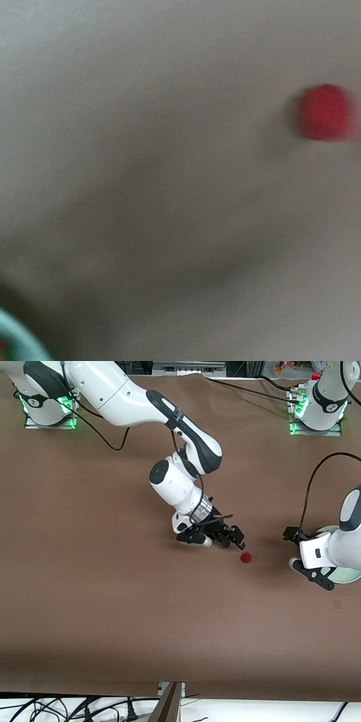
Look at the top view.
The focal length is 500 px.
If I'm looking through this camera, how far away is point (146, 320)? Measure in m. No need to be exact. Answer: 0.31 m
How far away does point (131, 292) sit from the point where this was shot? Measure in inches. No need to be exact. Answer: 12 in
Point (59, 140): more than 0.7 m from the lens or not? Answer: no
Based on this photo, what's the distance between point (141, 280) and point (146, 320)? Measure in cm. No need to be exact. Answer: 3 cm
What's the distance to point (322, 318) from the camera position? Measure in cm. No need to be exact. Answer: 33 cm
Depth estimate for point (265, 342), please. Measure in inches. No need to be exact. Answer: 13 in
